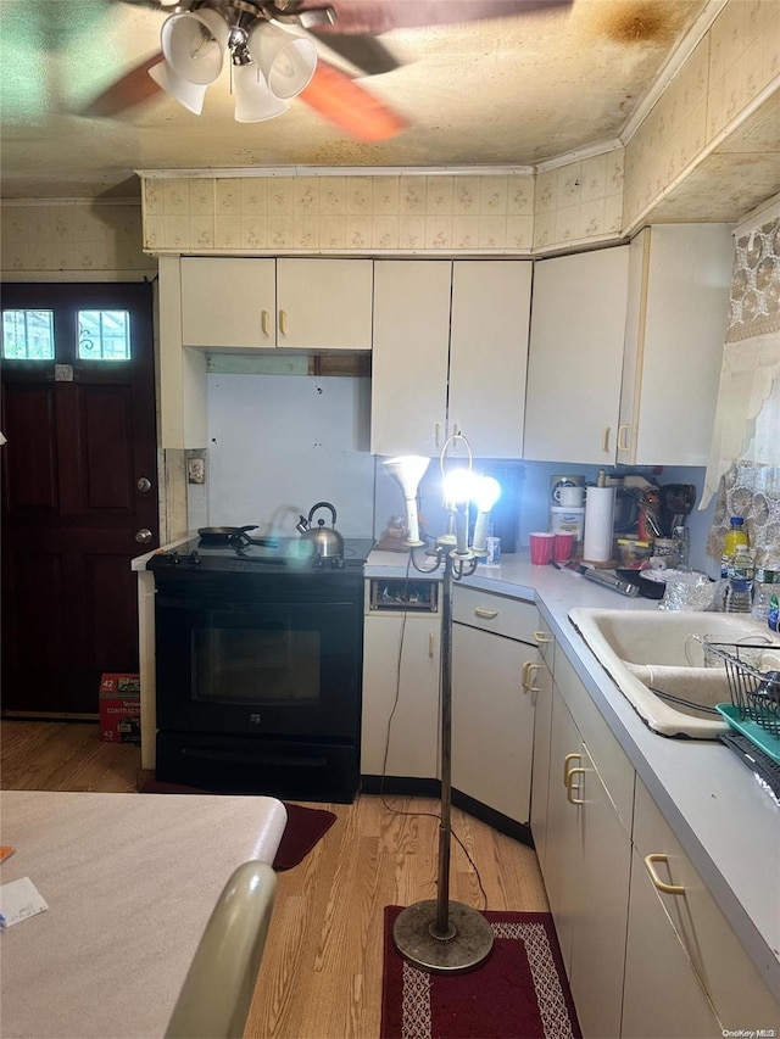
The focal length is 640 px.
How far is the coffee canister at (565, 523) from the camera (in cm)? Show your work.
Opposite edges: (577, 507), (577, 540)
Actual span ≈ 13.5 cm
Span in pixels = 540 − 507 = 33 px
Depth = focal length × actual span / span in pixels = 640 × 13.5 / 33 = 261.8 cm
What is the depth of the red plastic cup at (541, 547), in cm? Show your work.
Opposite edges: (541, 532), (541, 566)
Actual span ≈ 13.1 cm
Span in pixels = 566 − 532 = 34 px
Depth = focal length × actual span / span in pixels = 640 × 13.1 / 34 = 246.6 cm
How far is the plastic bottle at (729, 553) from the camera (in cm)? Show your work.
Opposite edges: (738, 516), (724, 608)
Actual span ≈ 27.3 cm
Span in pixels = √((738 − 724)² + (608 − 516)²) = 93 px
Depth = focal length × actual span / span in pixels = 640 × 27.3 / 93 = 187.9 cm
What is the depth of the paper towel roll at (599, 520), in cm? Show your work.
Opposite edges: (601, 486), (596, 565)
Actual span ≈ 30.3 cm
Span in pixels = √((601 − 596)² + (565 − 486)²) = 79 px
Depth = focal length × actual span / span in pixels = 640 × 30.3 / 79 = 245.5 cm
